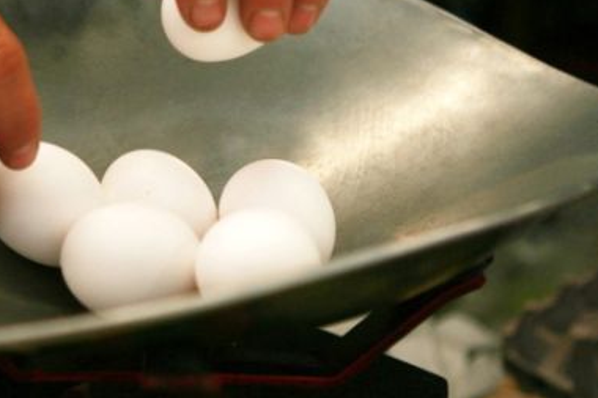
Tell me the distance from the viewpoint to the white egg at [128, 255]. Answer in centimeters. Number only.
61.0

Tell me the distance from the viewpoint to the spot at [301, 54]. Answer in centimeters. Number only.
71.7

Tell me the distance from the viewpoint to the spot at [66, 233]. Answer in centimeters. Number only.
63.9

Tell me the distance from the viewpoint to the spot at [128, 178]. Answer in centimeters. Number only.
65.4

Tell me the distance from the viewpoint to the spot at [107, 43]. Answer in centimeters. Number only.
72.3

